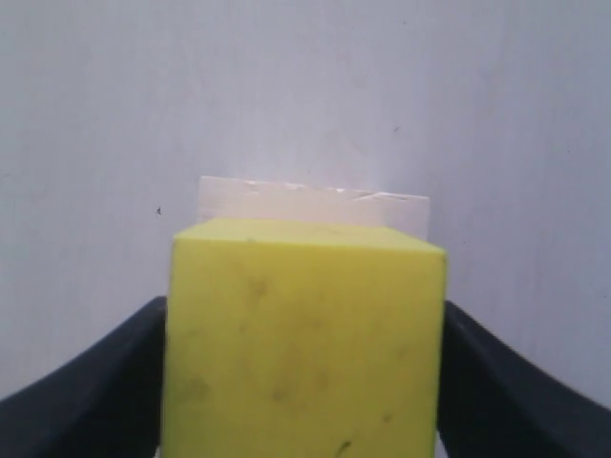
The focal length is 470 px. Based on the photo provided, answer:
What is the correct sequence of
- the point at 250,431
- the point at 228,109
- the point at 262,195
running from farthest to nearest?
the point at 228,109 → the point at 262,195 → the point at 250,431

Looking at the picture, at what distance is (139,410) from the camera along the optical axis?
0.092 m

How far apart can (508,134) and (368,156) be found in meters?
0.072

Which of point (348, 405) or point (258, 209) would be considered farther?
point (258, 209)

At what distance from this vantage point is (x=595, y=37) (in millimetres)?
240

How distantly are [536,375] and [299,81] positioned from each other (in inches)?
7.25

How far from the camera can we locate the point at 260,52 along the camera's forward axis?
0.235 m

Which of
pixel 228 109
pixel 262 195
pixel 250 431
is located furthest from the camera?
pixel 228 109

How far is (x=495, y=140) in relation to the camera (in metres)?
0.240

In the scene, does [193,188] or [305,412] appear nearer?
[305,412]

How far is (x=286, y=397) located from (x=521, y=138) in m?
0.200

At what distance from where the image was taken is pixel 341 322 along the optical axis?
0.095 m

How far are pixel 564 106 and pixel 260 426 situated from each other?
225mm

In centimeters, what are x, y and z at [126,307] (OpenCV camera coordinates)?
(-8.9, 5.0, 23.7)

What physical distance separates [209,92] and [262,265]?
6.39 inches

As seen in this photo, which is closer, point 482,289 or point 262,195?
point 262,195

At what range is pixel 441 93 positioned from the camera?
0.239 meters

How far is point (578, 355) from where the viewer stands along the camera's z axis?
0.805 feet

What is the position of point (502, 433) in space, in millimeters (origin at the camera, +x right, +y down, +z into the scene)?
(33, 37, 79)

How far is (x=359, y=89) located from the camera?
23.7 centimetres

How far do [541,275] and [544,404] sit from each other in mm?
190

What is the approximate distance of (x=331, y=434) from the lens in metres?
0.094

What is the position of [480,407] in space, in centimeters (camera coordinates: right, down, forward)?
(3.3, 3.7, 8.8)
